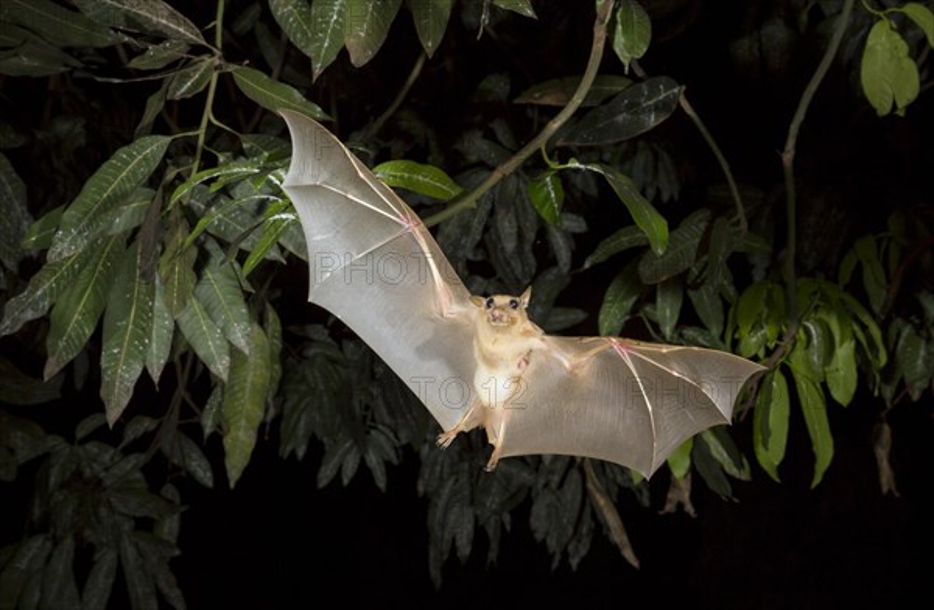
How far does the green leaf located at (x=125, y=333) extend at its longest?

Around 0.5 ft.

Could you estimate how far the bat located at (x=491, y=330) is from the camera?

Around 4.8 ft.

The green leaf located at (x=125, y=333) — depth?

Around 5.4 ft.

